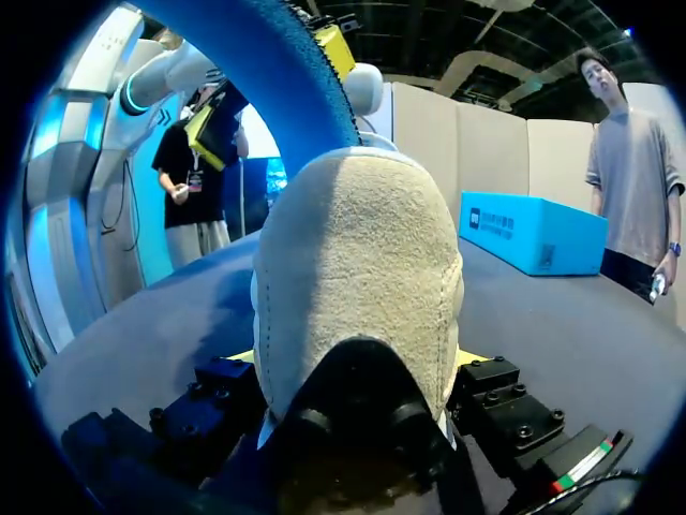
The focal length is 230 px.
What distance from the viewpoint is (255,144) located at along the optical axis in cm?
147.2

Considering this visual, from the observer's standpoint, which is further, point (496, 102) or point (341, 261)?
point (496, 102)

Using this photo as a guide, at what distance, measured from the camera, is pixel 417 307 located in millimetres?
68

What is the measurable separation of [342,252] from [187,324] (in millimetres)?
210

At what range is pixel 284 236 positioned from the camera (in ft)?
0.231

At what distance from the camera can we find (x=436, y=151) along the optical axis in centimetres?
167.3

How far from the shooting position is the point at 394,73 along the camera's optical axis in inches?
145.06

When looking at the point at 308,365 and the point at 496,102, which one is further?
the point at 496,102

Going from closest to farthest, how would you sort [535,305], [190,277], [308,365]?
[308,365] → [535,305] → [190,277]

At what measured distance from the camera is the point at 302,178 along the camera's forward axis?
0.236ft

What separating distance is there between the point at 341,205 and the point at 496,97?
19.678 feet

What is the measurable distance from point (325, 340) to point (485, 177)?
2213 millimetres

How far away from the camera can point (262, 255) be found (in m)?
0.073

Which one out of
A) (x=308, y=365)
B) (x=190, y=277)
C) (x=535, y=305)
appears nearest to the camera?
(x=308, y=365)

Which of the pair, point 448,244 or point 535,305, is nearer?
point 448,244

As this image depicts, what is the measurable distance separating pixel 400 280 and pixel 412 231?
17 mm

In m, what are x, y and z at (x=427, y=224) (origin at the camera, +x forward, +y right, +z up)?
(0.073, 0.023, 0.013)

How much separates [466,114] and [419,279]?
230.4 cm

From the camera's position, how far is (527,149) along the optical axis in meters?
1.585

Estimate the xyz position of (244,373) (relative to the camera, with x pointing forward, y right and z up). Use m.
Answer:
(0.074, -0.045, -0.043)

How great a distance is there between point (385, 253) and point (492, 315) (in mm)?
206

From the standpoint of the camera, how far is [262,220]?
6.457ft

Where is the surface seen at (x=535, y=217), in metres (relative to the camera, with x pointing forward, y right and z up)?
(0.301, 0.312, 0.082)
